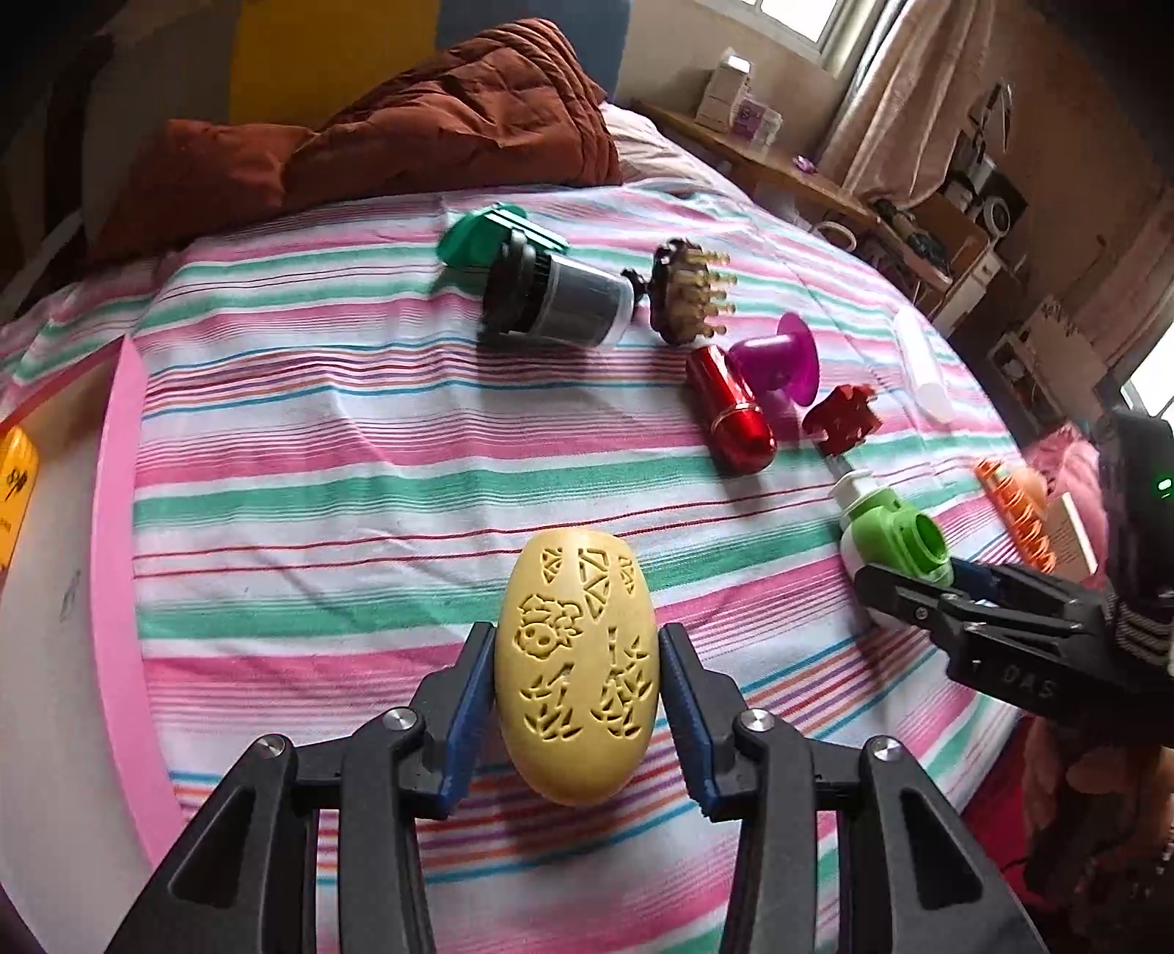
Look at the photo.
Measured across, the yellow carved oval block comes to 4.0cm.
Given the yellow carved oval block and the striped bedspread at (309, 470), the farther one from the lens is the striped bedspread.
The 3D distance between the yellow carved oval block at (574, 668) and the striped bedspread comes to 12.2cm.
